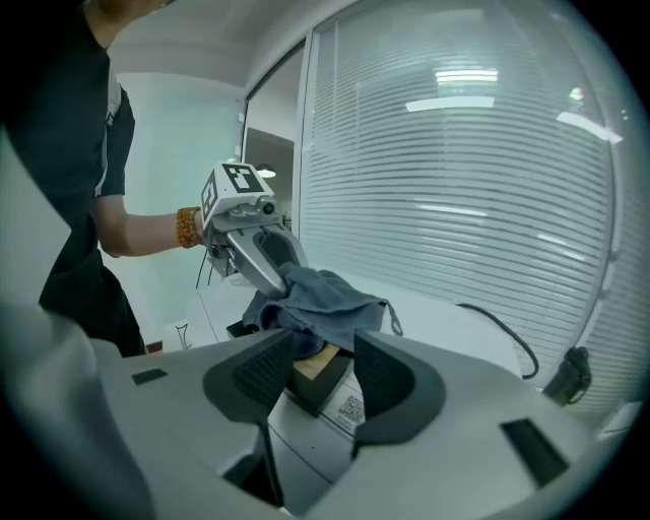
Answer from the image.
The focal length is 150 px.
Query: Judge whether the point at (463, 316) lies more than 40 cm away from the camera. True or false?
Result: False.
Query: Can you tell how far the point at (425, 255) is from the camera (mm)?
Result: Somewhere near 390 mm.
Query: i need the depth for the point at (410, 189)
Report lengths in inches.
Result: About 15.4 in from the camera.
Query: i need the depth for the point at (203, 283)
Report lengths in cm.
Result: 110.3 cm from the camera.
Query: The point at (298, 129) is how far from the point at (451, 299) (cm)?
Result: 91.9 cm or so.
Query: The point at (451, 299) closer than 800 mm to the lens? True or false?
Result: True.
